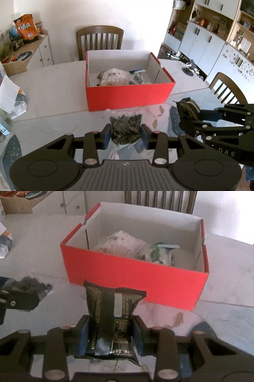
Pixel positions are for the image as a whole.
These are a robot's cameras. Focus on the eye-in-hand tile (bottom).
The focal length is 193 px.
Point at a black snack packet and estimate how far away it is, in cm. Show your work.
Location: (113, 315)
Endpoints: (104, 359), (115, 288)
Size in pixels = √((115 - 104)² + (359 - 288)²) = 72 px
Real size ≈ 5.1 cm
Depth = focal length × real size / size in pixels = 193 × 5.1 / 72 = 13.7 cm
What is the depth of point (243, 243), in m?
0.533
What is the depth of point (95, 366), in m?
0.293
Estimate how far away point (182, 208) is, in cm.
110.4
